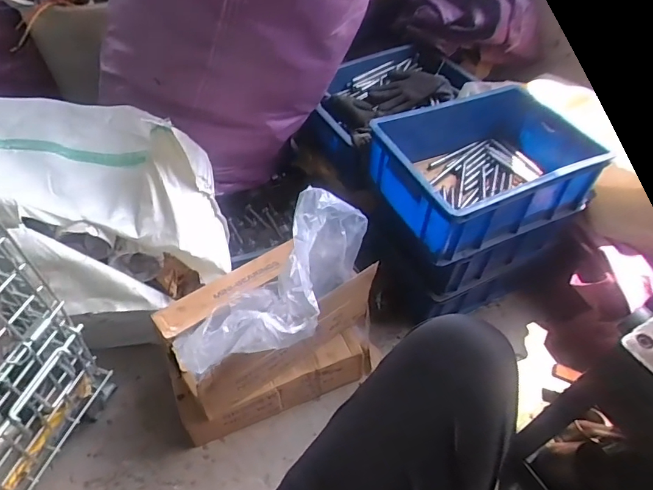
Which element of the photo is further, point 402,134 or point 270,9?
point 402,134

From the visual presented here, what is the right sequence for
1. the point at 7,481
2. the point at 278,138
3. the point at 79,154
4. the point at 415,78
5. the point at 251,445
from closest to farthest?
the point at 7,481 → the point at 79,154 → the point at 251,445 → the point at 278,138 → the point at 415,78

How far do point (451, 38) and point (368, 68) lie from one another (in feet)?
0.73

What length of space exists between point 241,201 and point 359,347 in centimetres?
51.1

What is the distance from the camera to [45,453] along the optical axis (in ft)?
2.53

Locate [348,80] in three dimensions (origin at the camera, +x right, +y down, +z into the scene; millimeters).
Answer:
(57, -431, 1203)

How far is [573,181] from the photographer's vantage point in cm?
97.3

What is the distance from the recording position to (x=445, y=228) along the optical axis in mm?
814

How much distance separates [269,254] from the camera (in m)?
0.92

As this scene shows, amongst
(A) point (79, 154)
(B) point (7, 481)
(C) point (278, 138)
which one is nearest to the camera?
(B) point (7, 481)

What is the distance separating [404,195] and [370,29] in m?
0.76

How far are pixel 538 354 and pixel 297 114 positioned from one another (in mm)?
767

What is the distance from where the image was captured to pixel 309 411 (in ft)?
3.19

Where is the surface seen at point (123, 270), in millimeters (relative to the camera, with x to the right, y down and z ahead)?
(-389, 50, 880)

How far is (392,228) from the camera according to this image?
3.341ft

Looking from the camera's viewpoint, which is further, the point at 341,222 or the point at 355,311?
the point at 355,311

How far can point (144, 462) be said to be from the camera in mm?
882

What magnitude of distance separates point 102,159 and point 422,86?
0.77 metres

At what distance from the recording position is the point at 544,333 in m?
1.11

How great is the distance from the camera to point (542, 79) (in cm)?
142.0

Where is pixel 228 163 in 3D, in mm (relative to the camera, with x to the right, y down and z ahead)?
(-221, -183, 1030)

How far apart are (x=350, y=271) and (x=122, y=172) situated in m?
0.45

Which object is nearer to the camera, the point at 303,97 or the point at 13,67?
the point at 303,97
